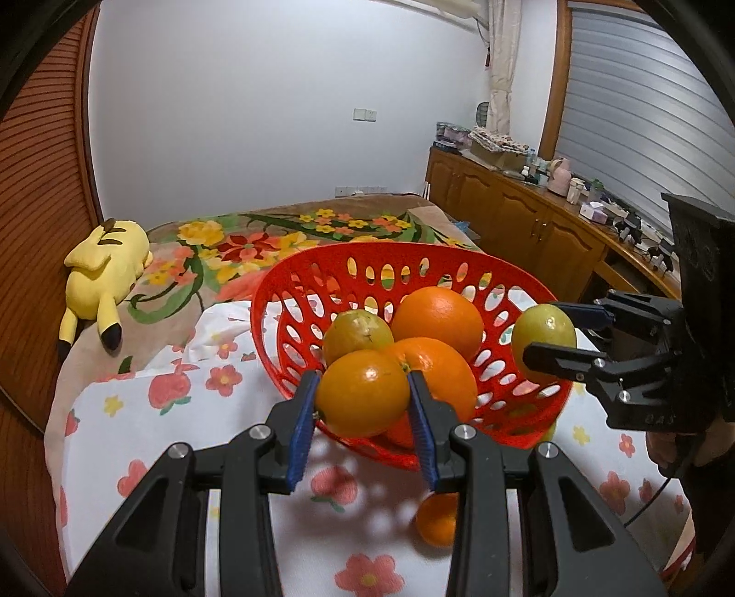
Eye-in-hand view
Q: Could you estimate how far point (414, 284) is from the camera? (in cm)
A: approx. 30.0 cm
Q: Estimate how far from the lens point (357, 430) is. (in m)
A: approx. 0.095 m
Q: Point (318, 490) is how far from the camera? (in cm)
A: approx. 17.2 cm
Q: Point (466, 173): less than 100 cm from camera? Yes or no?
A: no
